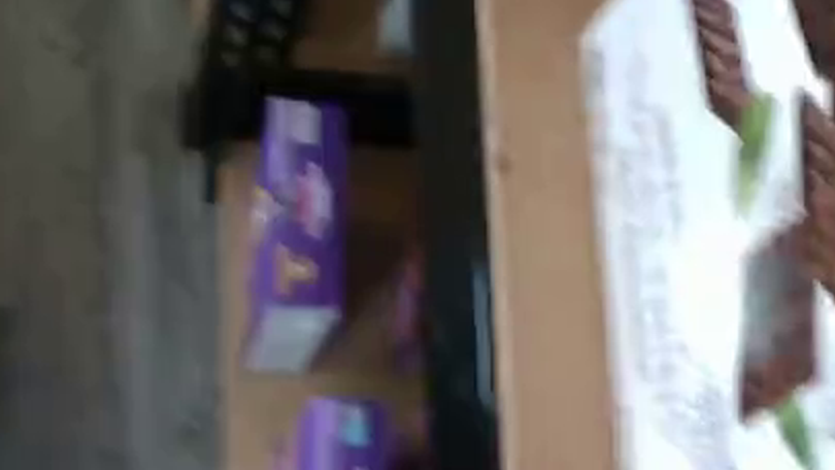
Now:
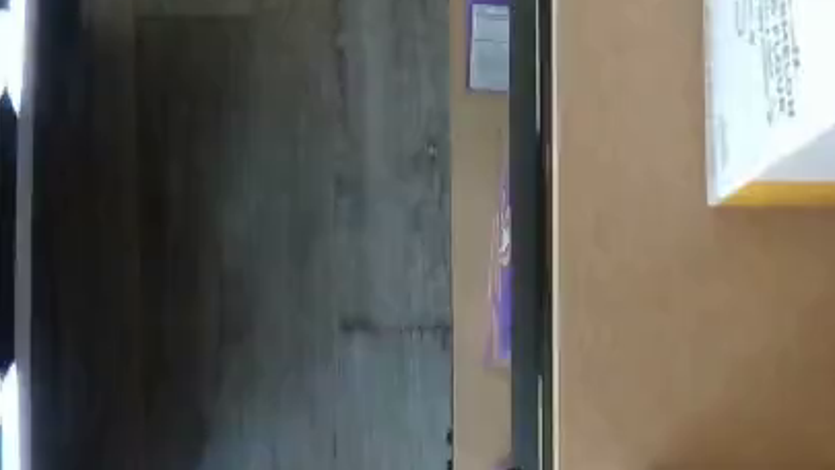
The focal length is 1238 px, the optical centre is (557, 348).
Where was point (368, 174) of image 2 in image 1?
[133, 451]
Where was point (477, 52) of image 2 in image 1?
[267, 344]
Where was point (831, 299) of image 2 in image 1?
out of view
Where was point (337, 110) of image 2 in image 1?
[101, 390]
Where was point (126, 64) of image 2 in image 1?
out of view
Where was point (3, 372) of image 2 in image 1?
out of view
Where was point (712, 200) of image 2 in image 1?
out of view
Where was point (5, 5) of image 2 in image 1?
out of view
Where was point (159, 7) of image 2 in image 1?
out of view
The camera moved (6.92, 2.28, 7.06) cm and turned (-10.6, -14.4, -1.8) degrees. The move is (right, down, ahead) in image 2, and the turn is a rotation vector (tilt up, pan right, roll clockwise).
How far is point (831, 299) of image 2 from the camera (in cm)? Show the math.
In image 1: out of view, so can't triangulate
Depth by eye ≈ 24.1 cm
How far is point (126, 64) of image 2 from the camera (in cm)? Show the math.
In image 1: out of view, so can't triangulate
Depth by eye ≈ 95.2 cm
